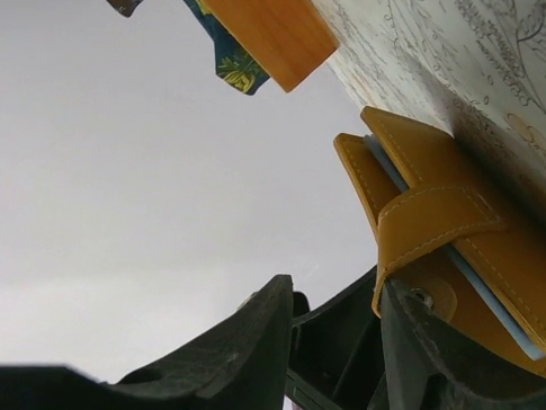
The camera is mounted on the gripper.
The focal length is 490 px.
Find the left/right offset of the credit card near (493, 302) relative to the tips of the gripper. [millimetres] About 48 mm right.
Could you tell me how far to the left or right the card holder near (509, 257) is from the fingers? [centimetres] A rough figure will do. That's 6 cm right.
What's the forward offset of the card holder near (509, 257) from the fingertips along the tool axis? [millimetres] 12 mm.
